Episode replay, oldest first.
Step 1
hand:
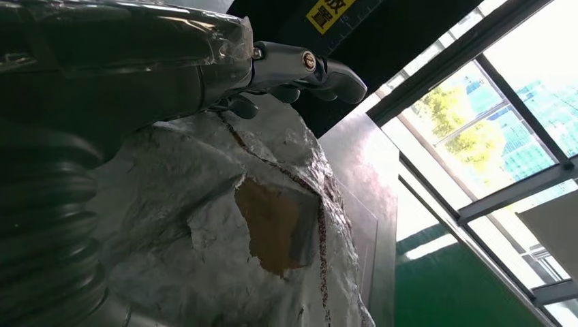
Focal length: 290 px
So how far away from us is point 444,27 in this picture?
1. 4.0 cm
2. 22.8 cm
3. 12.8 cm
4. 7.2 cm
2. 22.8 cm

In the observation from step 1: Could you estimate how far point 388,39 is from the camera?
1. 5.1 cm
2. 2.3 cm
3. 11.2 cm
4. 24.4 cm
4. 24.4 cm

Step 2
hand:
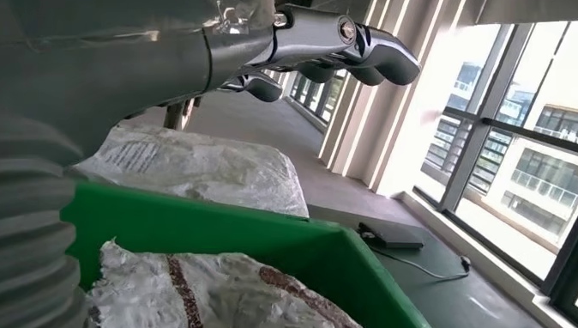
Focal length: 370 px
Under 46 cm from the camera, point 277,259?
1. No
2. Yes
2. Yes

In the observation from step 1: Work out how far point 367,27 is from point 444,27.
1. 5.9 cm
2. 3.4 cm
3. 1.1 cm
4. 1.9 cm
1. 5.9 cm

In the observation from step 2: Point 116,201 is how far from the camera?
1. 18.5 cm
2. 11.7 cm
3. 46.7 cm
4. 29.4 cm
4. 29.4 cm

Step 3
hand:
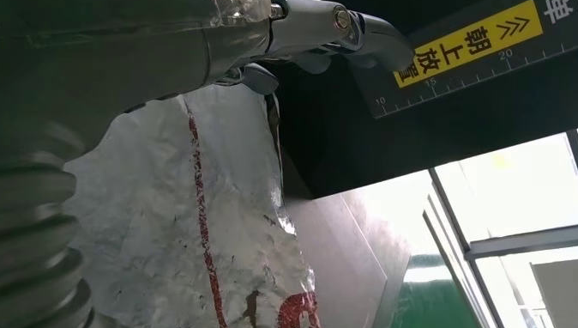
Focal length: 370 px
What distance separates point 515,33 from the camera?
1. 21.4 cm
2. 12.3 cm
1. 21.4 cm

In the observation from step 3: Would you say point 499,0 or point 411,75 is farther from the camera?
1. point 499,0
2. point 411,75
2. point 411,75

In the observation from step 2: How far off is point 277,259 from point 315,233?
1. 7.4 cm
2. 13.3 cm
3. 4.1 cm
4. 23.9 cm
3. 4.1 cm

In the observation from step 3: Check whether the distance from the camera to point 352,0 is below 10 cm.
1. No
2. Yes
1. No

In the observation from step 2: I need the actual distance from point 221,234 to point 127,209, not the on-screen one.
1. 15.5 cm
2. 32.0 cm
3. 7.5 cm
3. 7.5 cm

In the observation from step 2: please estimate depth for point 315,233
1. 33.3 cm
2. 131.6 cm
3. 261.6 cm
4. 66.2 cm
1. 33.3 cm

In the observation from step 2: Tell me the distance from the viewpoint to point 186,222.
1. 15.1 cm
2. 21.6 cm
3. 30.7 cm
3. 30.7 cm

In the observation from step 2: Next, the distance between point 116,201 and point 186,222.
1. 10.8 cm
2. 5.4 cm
2. 5.4 cm

